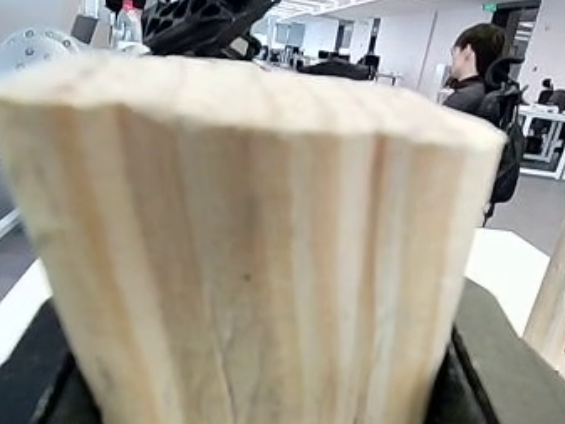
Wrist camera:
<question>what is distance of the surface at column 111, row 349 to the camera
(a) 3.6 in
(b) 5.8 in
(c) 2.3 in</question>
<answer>(c) 2.3 in</answer>
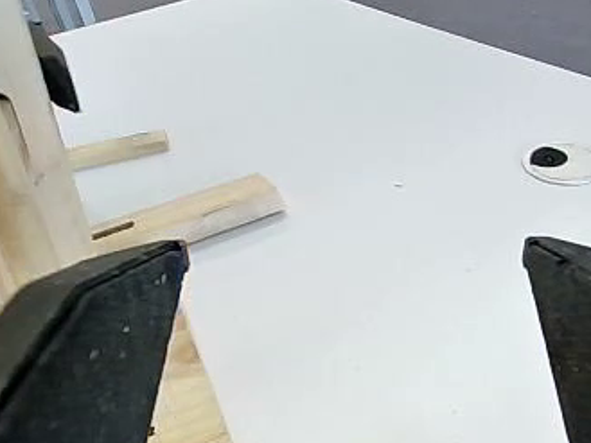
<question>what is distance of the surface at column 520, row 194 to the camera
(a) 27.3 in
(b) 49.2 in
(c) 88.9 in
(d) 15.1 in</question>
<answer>(d) 15.1 in</answer>
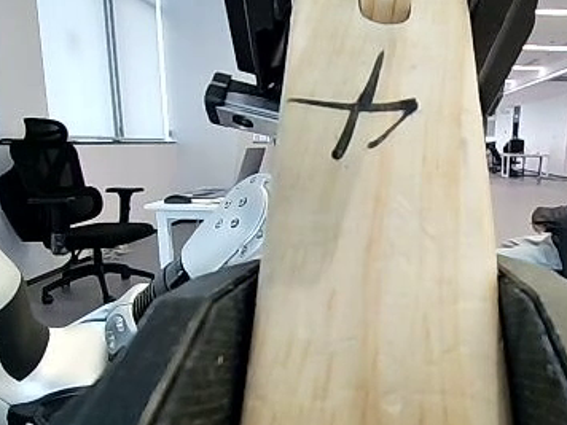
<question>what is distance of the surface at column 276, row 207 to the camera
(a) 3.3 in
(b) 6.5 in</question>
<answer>(a) 3.3 in</answer>
